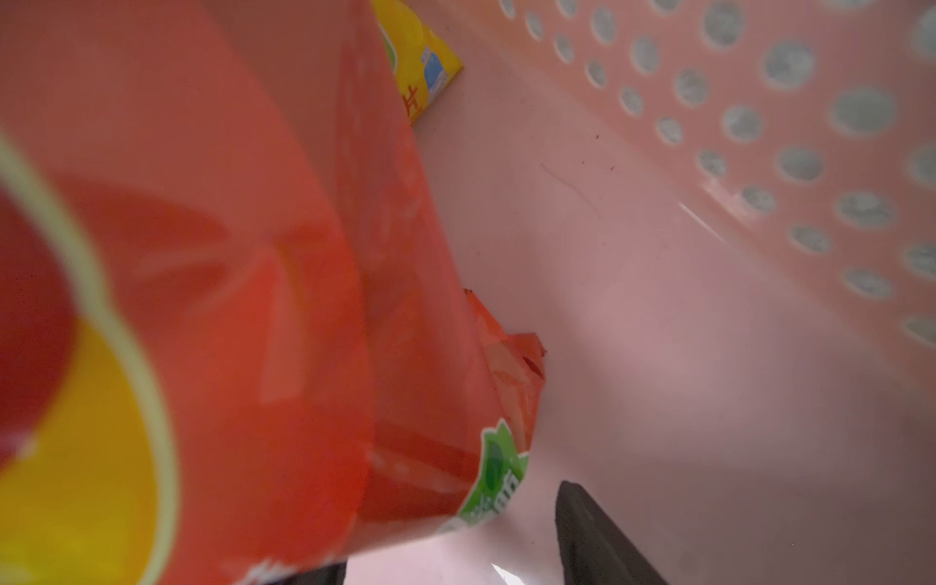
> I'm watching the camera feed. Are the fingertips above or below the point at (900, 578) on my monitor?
Above
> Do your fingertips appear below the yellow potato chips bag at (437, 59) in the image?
Yes
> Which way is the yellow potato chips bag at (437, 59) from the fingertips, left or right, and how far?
9 mm to the left
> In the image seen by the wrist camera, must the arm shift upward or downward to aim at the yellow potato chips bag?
Up
